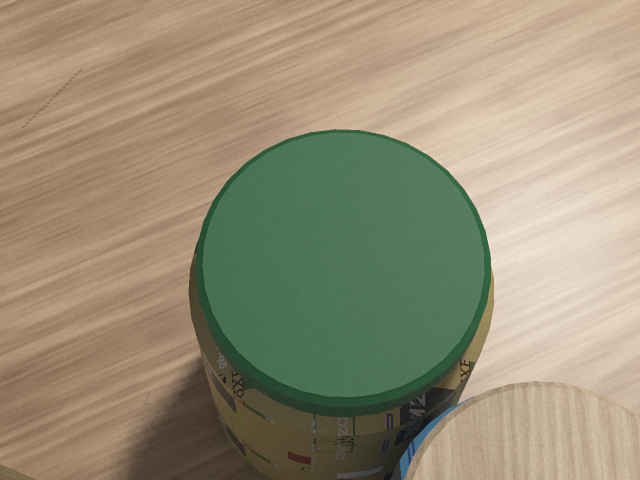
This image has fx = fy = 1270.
130 mm — is the jar near (338, 303) closer than that to the camera?

No.

How far is the surface at (401, 305) away from the jar near (338, 303)?

16 mm.

Say how far the surface at (470, 268) is from the surface at (427, 290).

13 mm.

the depth at the surface at (284, 330)?

319 mm.

Tell me the distance from the camera to the surface at (467, 451).

315 mm.

